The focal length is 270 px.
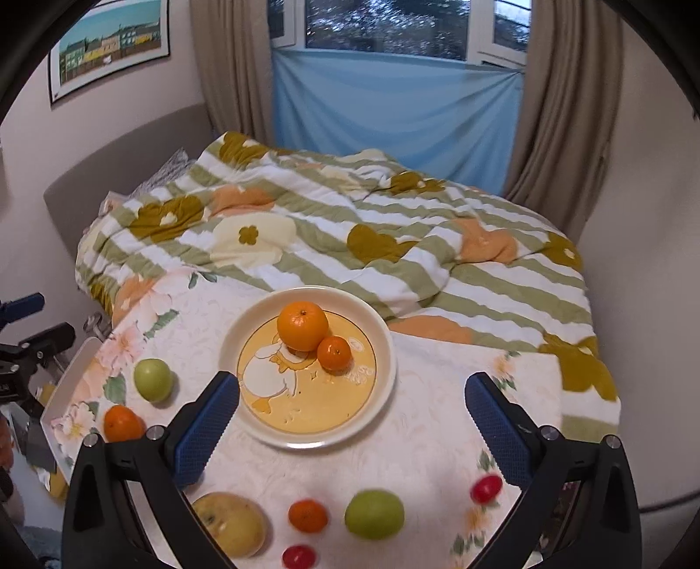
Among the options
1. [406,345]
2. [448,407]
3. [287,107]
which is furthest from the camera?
[287,107]

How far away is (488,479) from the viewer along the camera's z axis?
19.6cm

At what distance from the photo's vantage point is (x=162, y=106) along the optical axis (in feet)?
2.986

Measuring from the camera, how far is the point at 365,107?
3.769 feet

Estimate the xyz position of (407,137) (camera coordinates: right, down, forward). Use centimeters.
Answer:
(29.4, -84.5, 120.0)

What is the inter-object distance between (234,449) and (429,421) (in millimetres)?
214

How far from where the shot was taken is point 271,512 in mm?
194

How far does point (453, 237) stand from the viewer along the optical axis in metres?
0.700

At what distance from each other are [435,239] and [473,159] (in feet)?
2.727

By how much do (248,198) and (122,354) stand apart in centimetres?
70.5

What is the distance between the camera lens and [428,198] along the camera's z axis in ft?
3.033

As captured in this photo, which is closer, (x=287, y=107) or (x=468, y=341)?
(x=468, y=341)

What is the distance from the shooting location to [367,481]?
22.0 cm

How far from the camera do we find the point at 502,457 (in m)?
0.068

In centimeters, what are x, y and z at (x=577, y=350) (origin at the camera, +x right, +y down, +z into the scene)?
(48.5, 10.9, 41.4)

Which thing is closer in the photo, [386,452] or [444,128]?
[386,452]

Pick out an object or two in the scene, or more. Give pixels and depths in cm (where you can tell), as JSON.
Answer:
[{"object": "cream plate", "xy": [385, 350], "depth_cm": 29.3}, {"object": "yellow fruit", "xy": [230, 523]}, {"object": "blue curtain", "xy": [394, 110], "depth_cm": 111.2}, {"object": "green apple", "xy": [152, 379], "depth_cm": 23.9}, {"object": "striped flower quilt", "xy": [350, 228], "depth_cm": 73.2}, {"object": "small mandarin", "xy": [334, 353], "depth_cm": 28.0}]

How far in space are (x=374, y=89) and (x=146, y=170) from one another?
1.249 meters
